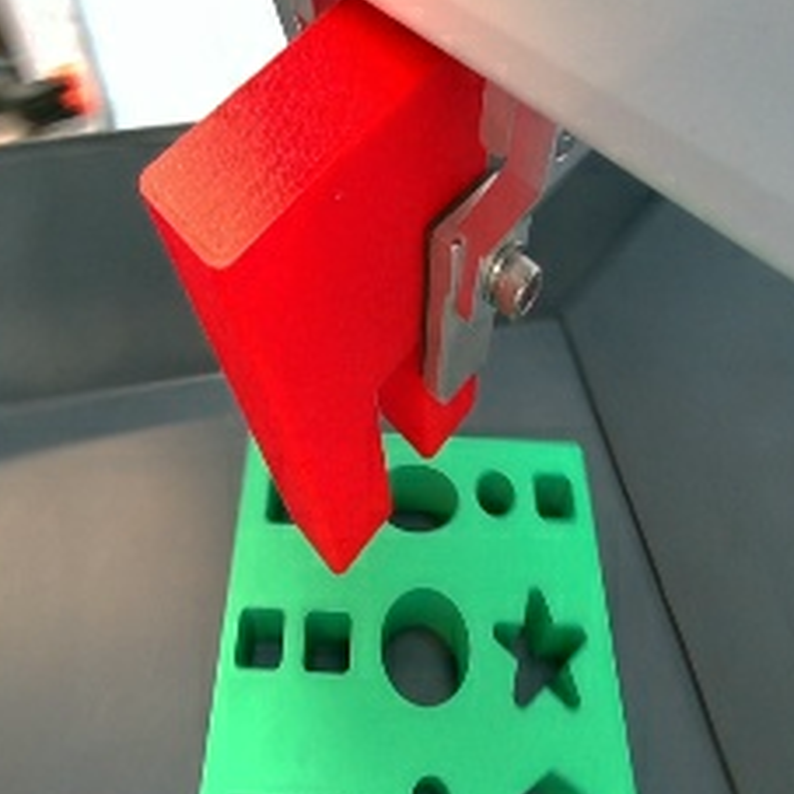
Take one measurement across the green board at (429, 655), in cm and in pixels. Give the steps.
True span ≈ 22.5 cm
Edges: (222, 655), (610, 655)
Span in the image = 610 − 222 = 388 px
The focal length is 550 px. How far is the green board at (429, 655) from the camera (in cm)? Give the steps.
Depth = focal length × true span ÷ span in the image = 550 × 22.5 ÷ 388 = 31.9 cm
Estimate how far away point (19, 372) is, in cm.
42.1
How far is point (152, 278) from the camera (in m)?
0.403
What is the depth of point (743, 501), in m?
0.358
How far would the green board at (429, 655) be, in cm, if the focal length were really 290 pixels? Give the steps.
Depth = focal length × true span ÷ span in the image = 290 × 22.5 ÷ 388 = 16.8 cm
